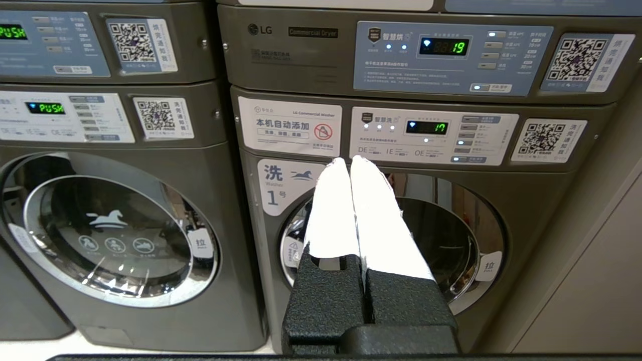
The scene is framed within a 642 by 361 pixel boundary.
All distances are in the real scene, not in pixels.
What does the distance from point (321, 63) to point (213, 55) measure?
20.9 centimetres

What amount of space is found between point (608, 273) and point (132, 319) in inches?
52.58

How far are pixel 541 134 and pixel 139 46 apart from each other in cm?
70.2

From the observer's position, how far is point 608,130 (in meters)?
0.625

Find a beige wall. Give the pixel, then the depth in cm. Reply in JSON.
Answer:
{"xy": [602, 280], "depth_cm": 79.0}

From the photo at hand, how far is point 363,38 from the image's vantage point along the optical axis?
0.486 metres

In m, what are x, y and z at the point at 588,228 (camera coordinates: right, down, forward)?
(0.591, 0.110, 0.716)

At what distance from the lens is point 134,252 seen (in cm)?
86.6

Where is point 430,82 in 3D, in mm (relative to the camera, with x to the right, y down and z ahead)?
(171, -152, 512)

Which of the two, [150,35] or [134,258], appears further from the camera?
[134,258]

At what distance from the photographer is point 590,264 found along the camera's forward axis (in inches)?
30.30

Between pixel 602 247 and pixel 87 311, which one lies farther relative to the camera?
pixel 87 311

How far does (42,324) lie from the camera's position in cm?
112.3

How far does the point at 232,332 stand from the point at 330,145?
0.808 metres

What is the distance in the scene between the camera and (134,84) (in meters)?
0.587

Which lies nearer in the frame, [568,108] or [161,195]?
[568,108]

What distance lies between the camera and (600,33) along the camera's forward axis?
46.5 cm

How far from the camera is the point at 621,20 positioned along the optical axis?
45.6cm
